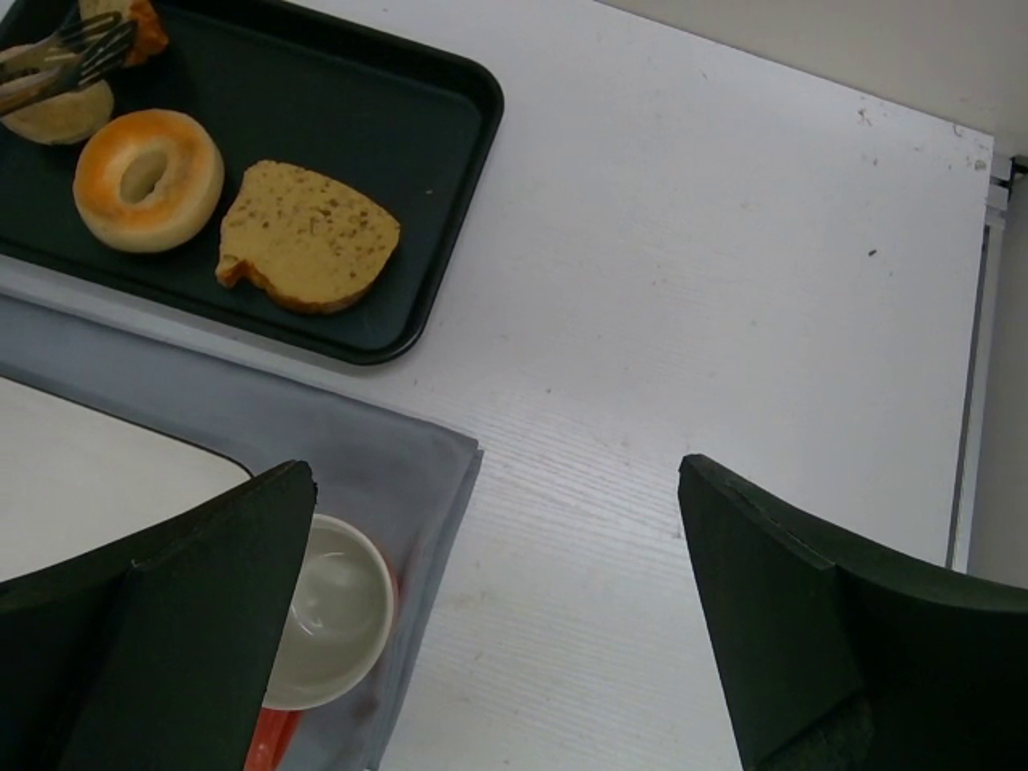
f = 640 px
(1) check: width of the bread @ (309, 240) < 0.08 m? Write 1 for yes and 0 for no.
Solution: 0
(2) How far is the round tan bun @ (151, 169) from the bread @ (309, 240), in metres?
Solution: 0.111 m or so.
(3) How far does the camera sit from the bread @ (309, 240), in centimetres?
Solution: Its depth is about 40.4 cm.
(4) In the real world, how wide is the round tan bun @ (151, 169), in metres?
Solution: Around 0.094 m across.
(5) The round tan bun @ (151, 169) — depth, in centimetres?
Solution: I'd say 40.2 cm.
